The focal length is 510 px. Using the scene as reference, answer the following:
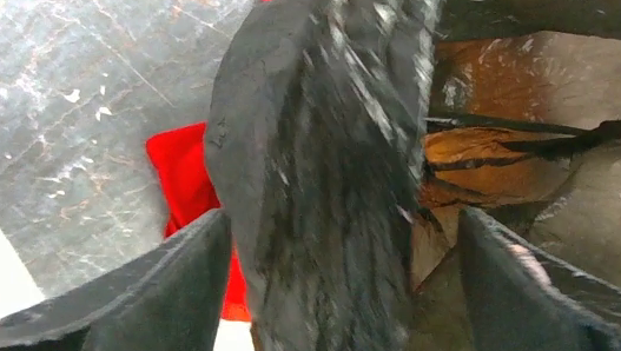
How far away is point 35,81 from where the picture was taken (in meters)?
0.397

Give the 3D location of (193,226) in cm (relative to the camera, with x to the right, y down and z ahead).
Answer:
(-2.8, 1.2, 12.6)

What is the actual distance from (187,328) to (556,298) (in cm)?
7.2

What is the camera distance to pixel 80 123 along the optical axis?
40.9cm

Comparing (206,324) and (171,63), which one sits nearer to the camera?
(206,324)

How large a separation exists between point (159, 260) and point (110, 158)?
33.8 centimetres

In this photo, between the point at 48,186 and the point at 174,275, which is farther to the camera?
the point at 48,186

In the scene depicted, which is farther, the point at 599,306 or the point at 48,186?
the point at 48,186

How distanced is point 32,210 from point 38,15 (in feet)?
0.494

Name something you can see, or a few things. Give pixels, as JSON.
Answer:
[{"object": "bag", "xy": [336, 164]}]

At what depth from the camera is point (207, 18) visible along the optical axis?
18.72 inches

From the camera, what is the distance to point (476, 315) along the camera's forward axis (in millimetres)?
120

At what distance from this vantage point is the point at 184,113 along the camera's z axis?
45.0 centimetres

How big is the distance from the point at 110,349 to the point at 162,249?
0.037 meters

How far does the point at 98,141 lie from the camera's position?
41.3cm

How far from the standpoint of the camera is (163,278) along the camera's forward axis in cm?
9.6

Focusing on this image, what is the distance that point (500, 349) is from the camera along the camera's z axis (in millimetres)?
102

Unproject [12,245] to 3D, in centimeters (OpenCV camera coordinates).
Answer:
(-20.9, 4.9, 37.5)
